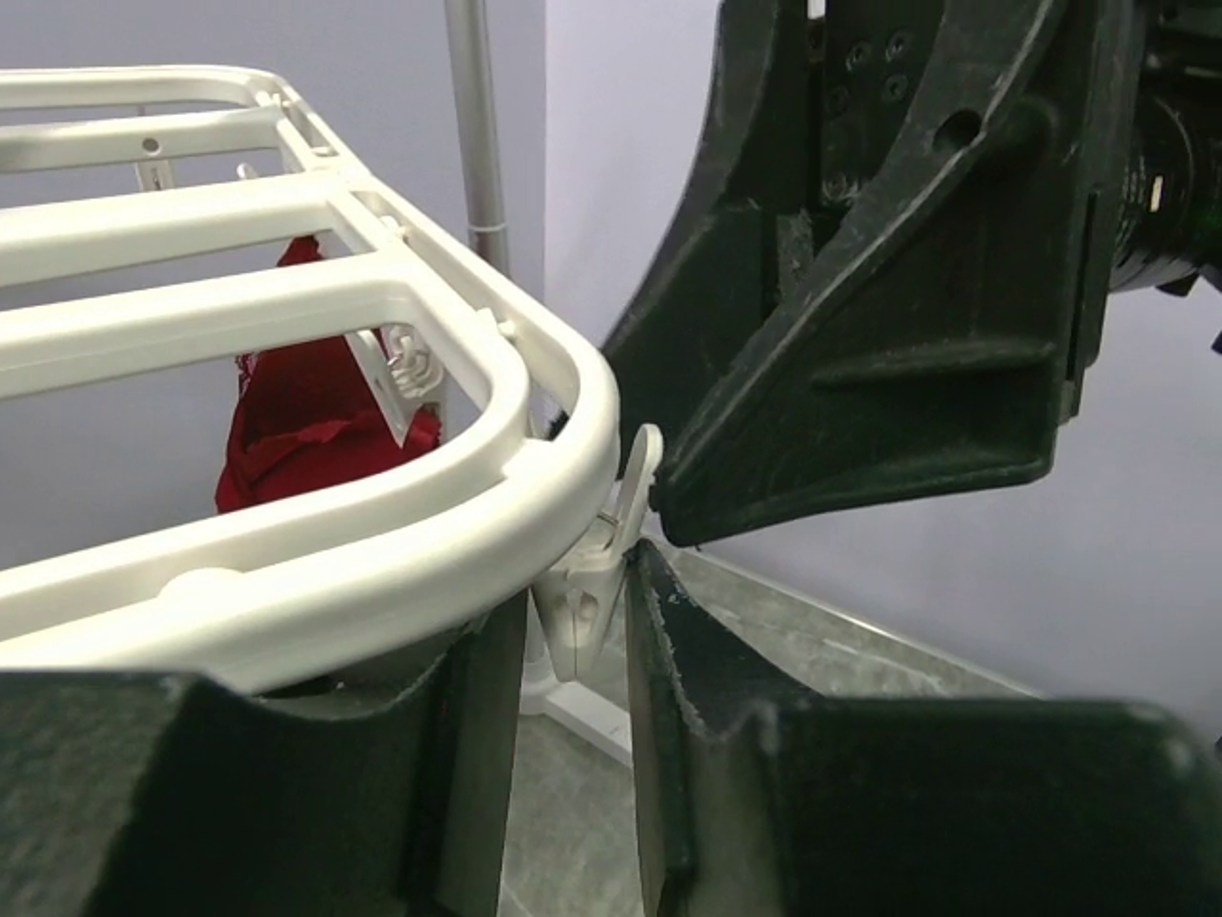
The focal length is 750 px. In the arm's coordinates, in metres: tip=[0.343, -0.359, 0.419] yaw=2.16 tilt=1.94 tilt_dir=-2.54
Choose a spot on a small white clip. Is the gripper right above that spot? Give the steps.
Small white clip: at (581, 593)
Spot straight below the gripper: (578, 552)
Offset right in the image ≈ 0.001 m
Offset up in the image ≈ -0.015 m
Image right, in the arm's axes = (cos(yaw), sin(yaw)) = (cos(2.16), sin(2.16)) = (-0.556, 0.831)
Image up, in the arm's axes = (-sin(yaw), cos(yaw)) = (-0.831, -0.556)
Move = offset right · image right + offset up · image up = 0.001 · (-0.556, 0.831) + (-0.015) · (-0.831, -0.556) = (0.012, 0.009) m
Target = tip + move = (0.343, -0.359) + (0.012, 0.009) = (0.355, -0.350) m
Distance to move = √(0.012² + 0.009²) = 0.015 m
Lined up (within 0.02 m)? 0.015 < 0.02, so yes
